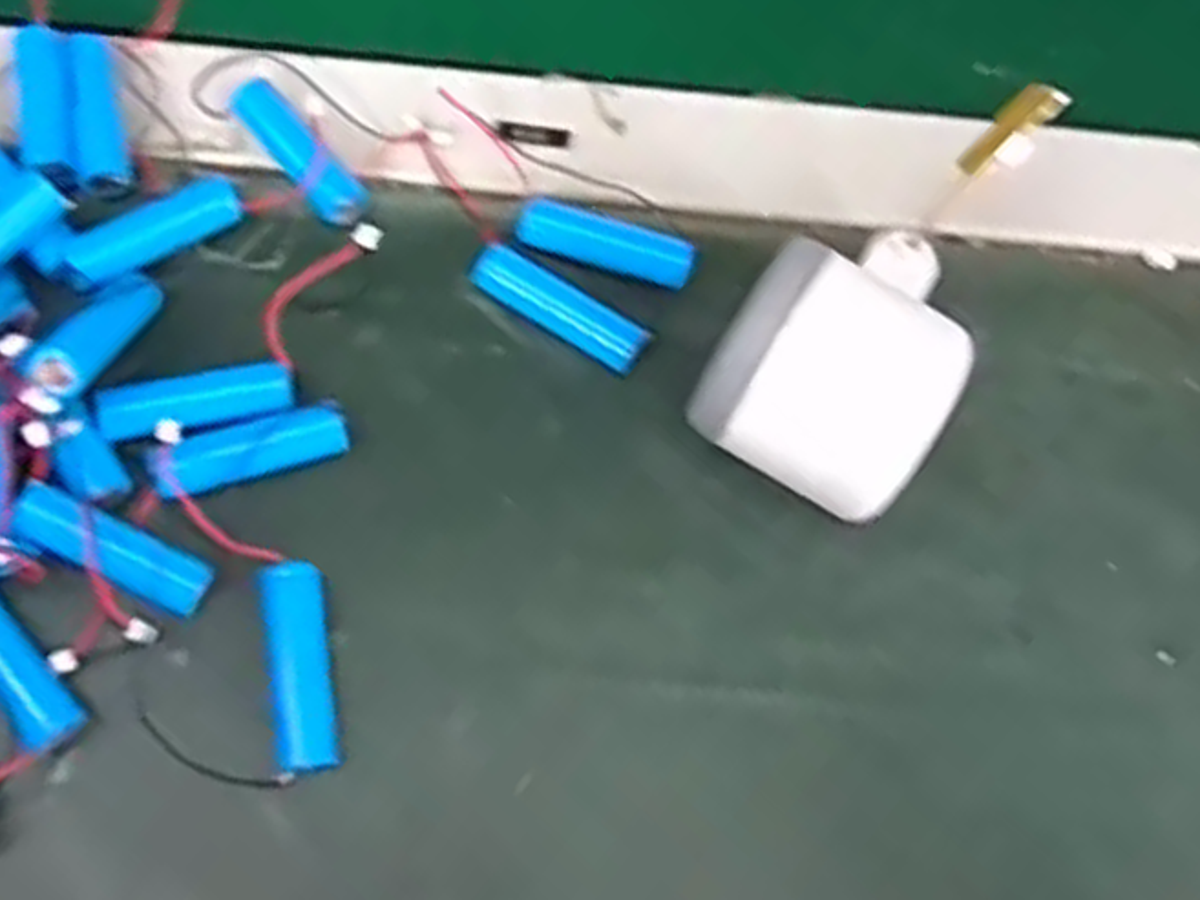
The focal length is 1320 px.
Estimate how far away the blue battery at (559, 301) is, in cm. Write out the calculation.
Opposite edges: (475, 259), (638, 357)
Physical span ≈ 5.4 cm
Apparent span = √((638 − 475)² + (357 − 259)²) = 190 px
Depth = focal length × physical span / apparent span = 1320 × 5.4 / 190 = 37.5 cm
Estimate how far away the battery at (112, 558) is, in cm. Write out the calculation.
Opposite edges: (14, 502), (207, 595)
Physical span ≈ 5.3 cm
Apparent span = √((207 − 14)² + (595 − 502)²) = 214 px
Depth = focal length × physical span / apparent span = 1320 × 5.3 / 214 = 32.7 cm
